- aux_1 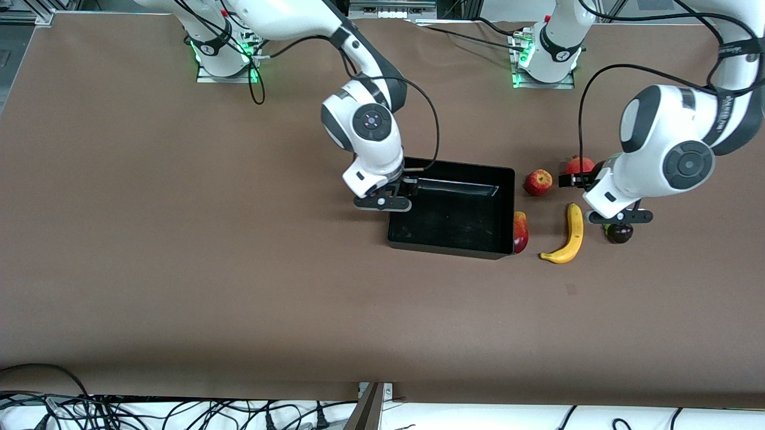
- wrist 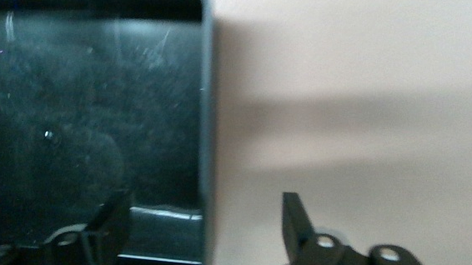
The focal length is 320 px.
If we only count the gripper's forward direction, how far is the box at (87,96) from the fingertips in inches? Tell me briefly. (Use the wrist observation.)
Roughly 4.8 in.
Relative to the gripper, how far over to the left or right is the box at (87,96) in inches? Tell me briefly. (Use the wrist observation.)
Just about 4.5 in to the left.
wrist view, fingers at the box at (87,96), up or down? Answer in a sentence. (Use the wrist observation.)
It has to go up to point at the box at (87,96).
